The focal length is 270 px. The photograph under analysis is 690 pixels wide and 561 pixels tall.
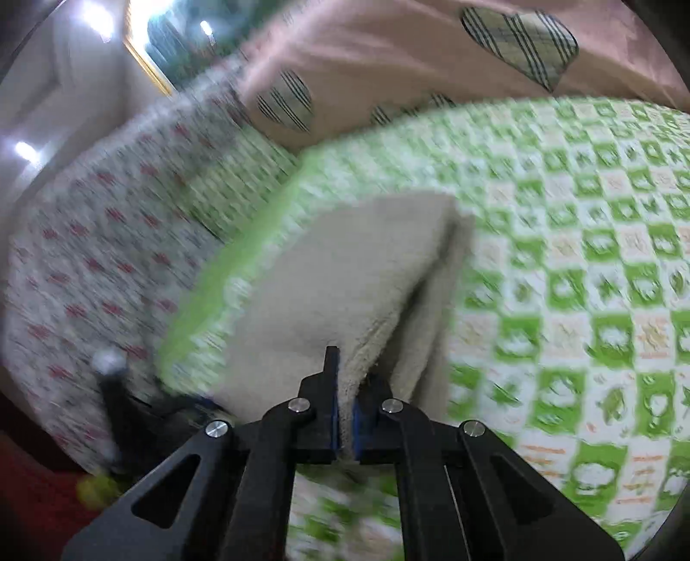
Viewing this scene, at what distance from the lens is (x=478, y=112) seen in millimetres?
375

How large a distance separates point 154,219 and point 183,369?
0.441 m

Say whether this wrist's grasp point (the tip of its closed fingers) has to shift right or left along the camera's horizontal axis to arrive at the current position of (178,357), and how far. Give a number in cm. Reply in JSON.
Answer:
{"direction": "left", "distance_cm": 33.3}

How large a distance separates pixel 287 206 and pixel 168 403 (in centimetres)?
52.1

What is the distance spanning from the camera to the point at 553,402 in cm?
12.3

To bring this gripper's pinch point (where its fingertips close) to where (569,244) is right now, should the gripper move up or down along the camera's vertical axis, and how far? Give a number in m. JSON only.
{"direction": "up", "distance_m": 0.076}

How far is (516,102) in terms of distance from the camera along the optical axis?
12.91 inches

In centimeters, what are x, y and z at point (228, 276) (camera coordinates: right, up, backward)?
(-25.3, 1.9, -55.0)

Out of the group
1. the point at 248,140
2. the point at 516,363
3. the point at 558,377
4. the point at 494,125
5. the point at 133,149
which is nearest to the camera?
the point at 558,377

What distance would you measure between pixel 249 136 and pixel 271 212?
1.072 feet

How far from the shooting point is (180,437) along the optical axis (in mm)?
160

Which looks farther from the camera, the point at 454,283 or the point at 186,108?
the point at 186,108

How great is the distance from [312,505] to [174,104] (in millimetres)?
983

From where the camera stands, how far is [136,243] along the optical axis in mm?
545

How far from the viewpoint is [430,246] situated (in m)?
0.219

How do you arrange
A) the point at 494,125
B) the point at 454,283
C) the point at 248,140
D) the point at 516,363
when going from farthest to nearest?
the point at 248,140 > the point at 494,125 > the point at 454,283 > the point at 516,363

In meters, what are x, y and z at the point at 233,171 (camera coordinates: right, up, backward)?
(-0.336, 0.350, -0.716)

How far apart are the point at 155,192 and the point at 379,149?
59.9 centimetres

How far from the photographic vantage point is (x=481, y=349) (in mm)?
193

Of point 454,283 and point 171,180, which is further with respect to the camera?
point 171,180

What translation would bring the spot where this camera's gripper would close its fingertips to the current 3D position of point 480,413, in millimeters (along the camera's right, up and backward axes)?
(98, -56, -29)

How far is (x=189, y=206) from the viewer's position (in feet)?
2.213

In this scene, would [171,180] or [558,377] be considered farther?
[171,180]

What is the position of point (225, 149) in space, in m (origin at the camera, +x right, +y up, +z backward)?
(-0.378, 0.435, -0.716)

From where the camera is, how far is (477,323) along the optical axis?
0.694 ft

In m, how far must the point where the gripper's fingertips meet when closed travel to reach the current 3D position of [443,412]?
0.105

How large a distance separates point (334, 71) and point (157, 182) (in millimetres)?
543
